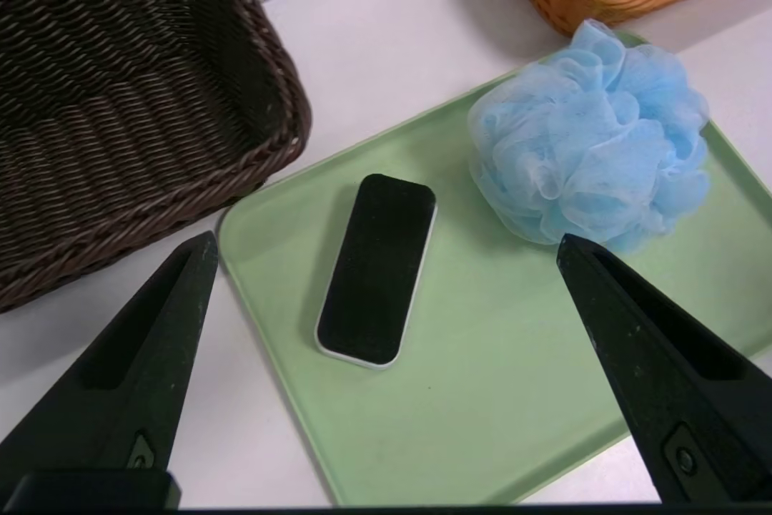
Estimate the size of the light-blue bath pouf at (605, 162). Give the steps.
Real size ≈ 12.6 cm
Edges: (534, 64), (657, 234)
Apparent size = √((657 - 534)² + (234 - 64)²) = 210 px
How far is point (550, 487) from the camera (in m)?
0.300
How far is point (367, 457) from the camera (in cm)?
30.6
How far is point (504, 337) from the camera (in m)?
0.325
